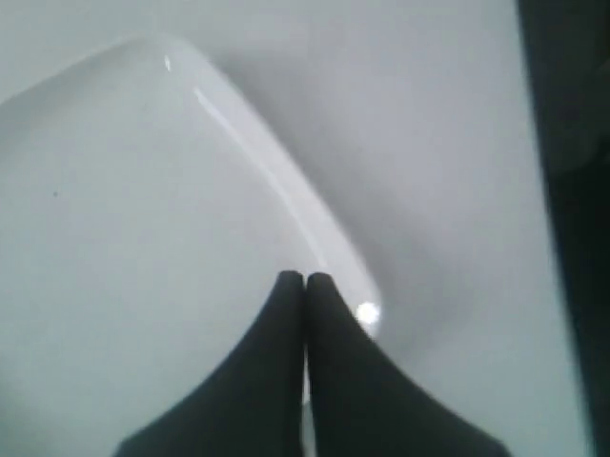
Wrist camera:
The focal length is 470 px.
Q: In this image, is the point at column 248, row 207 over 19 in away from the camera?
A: no
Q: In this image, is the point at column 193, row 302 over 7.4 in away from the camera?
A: yes
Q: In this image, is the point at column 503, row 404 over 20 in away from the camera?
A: no
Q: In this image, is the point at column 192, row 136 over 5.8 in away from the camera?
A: yes
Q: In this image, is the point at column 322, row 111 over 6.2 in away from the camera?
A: yes
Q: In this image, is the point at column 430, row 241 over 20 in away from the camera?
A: no
